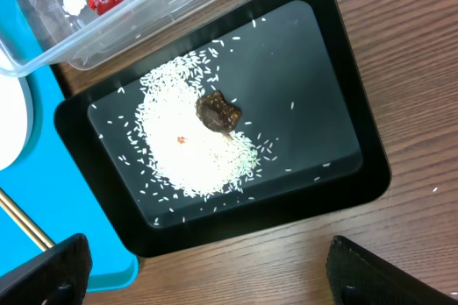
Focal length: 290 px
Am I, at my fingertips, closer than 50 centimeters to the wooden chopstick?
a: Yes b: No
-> a
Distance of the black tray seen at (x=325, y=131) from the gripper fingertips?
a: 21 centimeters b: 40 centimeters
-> a
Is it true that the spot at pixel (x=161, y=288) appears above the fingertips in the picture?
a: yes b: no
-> b
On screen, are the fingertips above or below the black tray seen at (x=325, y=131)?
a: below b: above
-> a
